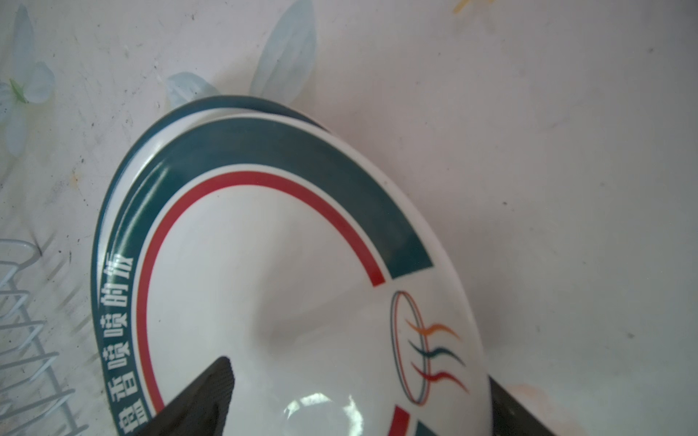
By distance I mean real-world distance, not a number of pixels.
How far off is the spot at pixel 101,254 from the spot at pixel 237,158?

10 centimetres

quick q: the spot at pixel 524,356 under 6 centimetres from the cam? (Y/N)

N

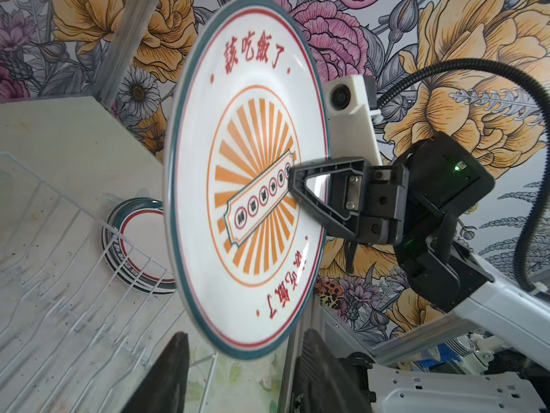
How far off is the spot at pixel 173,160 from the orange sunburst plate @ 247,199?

6 centimetres

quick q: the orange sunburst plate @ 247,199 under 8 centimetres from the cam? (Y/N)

N

